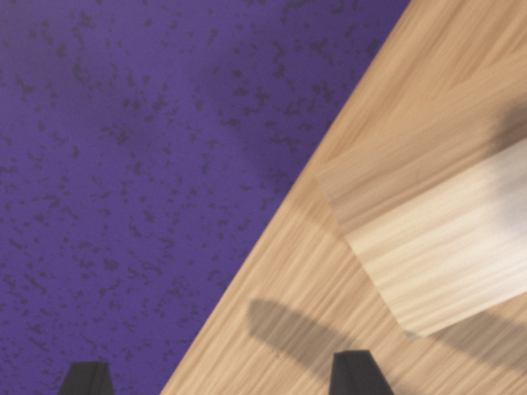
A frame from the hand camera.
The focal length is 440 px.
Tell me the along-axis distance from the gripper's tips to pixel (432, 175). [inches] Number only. 0.7
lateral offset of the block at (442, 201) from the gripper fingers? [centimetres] right by 4.4
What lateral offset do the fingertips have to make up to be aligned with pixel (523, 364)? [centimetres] right by 10.9
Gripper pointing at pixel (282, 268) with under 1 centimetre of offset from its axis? Nope
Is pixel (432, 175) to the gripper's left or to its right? right
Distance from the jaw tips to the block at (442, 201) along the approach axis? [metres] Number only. 0.013
